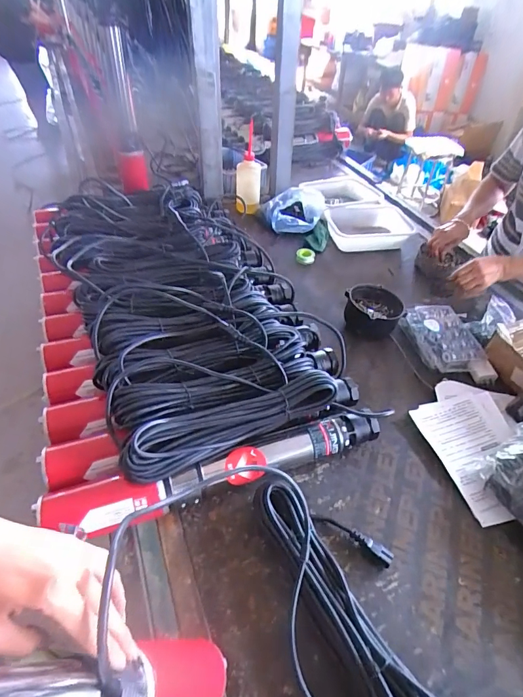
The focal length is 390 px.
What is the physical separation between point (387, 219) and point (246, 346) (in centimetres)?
79.6

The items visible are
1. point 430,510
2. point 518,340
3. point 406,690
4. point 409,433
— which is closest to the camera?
point 406,690

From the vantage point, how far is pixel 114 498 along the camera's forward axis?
54.0 cm

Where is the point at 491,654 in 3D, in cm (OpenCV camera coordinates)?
(29.3, 39.0, 50.0)

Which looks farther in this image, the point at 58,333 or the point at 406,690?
the point at 58,333

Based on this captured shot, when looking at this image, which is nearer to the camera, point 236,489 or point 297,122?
point 236,489

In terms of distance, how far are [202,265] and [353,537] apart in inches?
23.86

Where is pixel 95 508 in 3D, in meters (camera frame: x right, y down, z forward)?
(-0.225, 0.216, 0.531)

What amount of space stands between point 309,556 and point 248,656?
0.448 feet

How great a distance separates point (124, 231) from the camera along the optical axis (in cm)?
97.3

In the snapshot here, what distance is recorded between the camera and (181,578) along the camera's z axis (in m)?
0.543

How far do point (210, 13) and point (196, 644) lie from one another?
4.108ft

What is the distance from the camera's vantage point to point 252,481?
63.2 centimetres

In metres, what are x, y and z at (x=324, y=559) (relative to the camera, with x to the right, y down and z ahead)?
(0.085, 0.286, 0.533)

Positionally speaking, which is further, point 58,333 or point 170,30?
point 170,30

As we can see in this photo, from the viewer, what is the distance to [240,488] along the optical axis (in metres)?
0.634

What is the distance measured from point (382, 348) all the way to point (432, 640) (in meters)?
0.562

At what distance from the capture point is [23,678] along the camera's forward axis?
0.258 metres

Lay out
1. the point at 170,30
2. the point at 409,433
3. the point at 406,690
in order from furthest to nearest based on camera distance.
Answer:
the point at 170,30 → the point at 409,433 → the point at 406,690

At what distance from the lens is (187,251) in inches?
35.78

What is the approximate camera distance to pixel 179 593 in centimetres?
52.5

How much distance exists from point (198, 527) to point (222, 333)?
12.60 inches

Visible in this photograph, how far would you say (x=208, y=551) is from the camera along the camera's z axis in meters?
0.576
